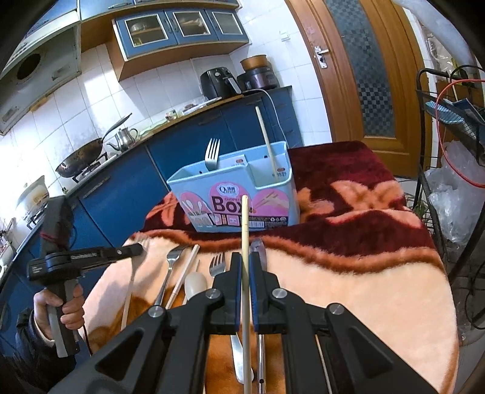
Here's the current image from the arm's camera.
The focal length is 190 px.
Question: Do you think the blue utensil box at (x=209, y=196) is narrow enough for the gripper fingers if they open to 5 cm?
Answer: No

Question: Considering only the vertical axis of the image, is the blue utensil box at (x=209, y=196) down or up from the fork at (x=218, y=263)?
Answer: up

